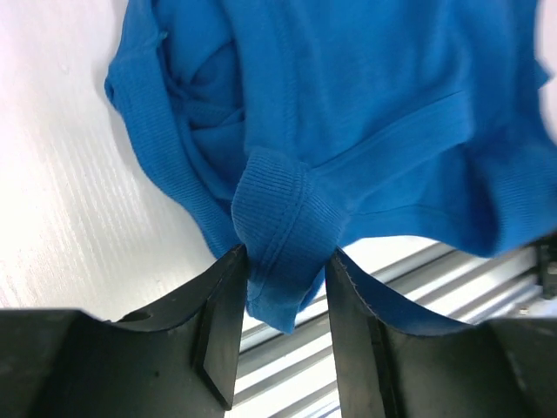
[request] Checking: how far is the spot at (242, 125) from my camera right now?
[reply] The z-distance from the camera to the spot at (242, 125) is 15.8 centimeters.
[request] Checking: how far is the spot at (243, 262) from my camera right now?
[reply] The z-distance from the camera to the spot at (243, 262) is 13.4 centimeters.
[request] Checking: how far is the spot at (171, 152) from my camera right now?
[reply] The z-distance from the camera to the spot at (171, 152) is 15.8 centimeters.
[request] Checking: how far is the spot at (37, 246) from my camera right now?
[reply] The z-distance from the camera to the spot at (37, 246) is 16.1 centimeters.
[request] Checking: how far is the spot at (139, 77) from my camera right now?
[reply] The z-distance from the camera to the spot at (139, 77) is 15.0 centimeters.
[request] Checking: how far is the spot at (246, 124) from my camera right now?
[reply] The z-distance from the camera to the spot at (246, 124) is 15.1 centimeters.
